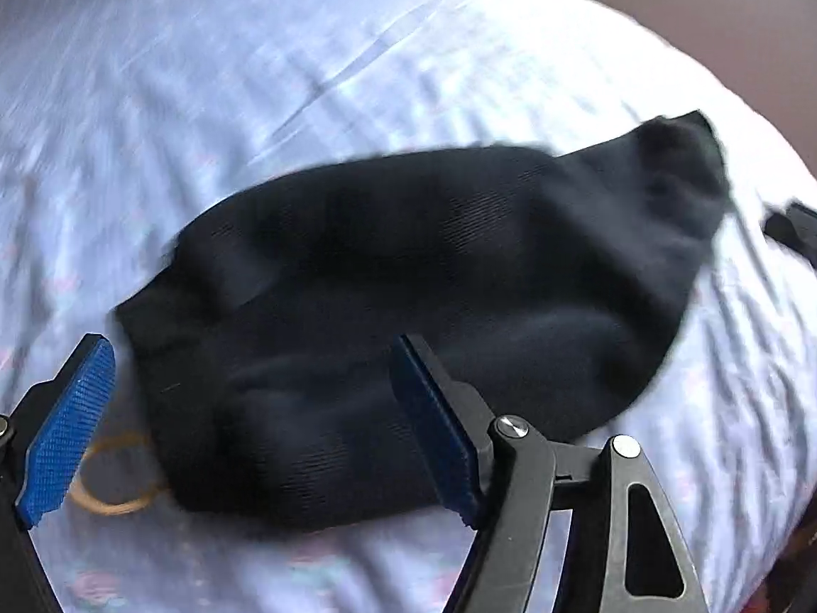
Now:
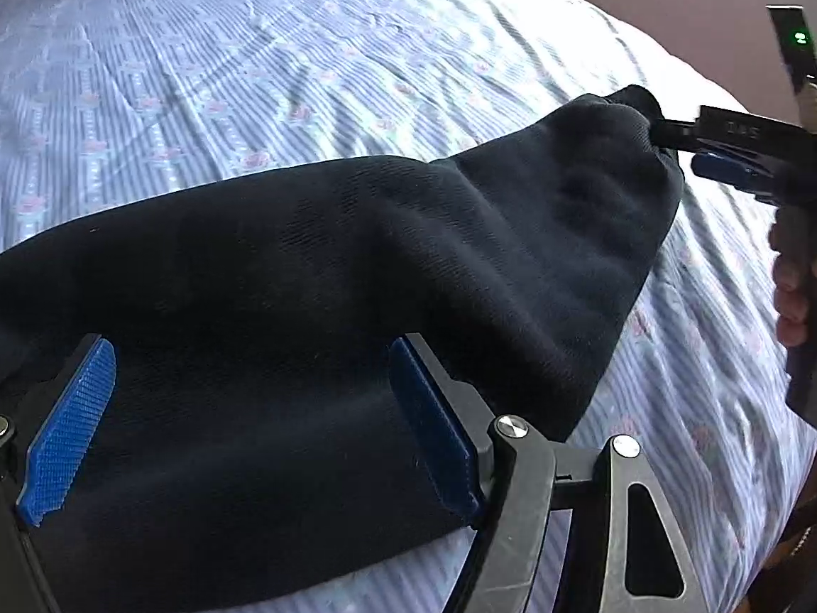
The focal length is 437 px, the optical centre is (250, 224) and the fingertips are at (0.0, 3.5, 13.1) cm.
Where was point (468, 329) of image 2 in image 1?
[607, 289]
